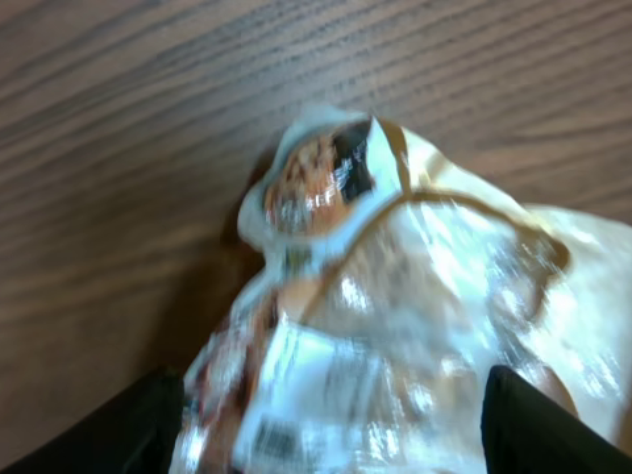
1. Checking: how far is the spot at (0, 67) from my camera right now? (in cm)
roughly 14.2 centimeters
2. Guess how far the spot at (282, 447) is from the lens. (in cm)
roughly 14.3 centimeters
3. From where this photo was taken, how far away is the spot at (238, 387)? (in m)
roughly 0.140 meters
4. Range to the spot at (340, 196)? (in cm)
roughly 13.7 centimeters
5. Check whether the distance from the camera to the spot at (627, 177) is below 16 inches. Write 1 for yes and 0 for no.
1
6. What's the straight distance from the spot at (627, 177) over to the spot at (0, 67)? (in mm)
roughly 248 millimeters
